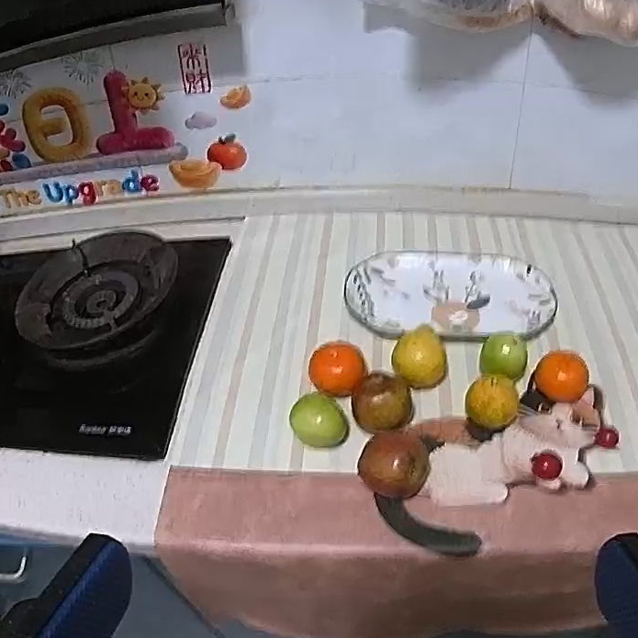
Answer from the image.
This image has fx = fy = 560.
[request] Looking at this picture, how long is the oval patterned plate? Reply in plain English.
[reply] It comes to about 28.1 cm.
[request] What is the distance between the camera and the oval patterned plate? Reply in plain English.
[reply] Somewhere near 73.8 cm.
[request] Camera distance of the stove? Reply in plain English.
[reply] 67.9 cm from the camera.
